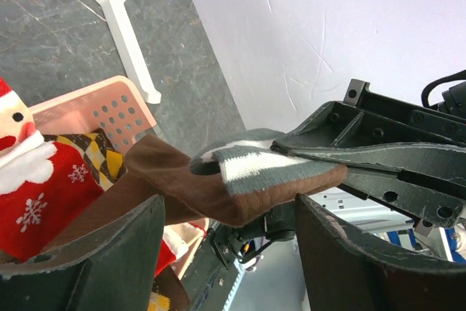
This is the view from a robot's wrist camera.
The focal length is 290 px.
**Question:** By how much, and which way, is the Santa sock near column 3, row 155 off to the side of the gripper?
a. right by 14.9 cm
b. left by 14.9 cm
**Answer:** b. left by 14.9 cm

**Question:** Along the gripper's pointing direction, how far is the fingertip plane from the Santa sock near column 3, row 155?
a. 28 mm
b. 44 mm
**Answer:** b. 44 mm

